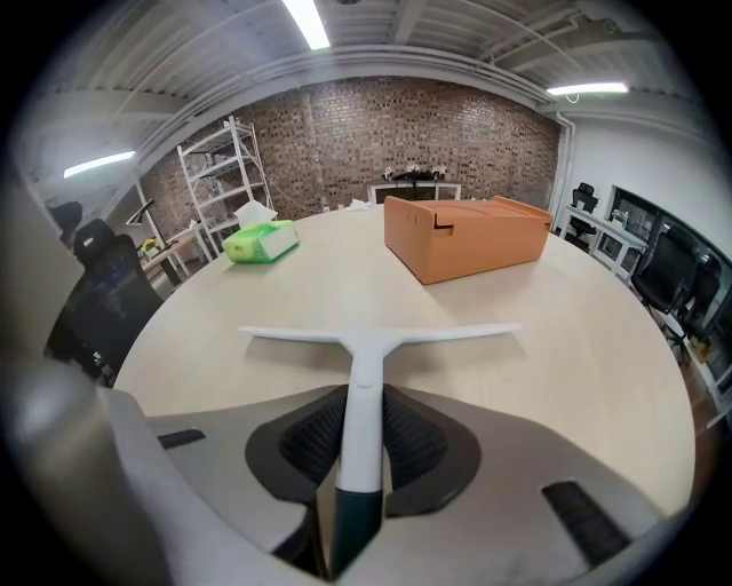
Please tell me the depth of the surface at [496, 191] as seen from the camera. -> 2407 millimetres or so.
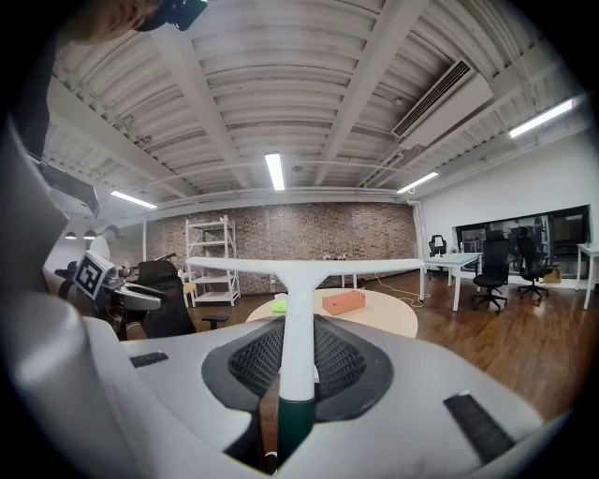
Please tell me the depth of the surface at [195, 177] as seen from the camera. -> 2618 millimetres or so.
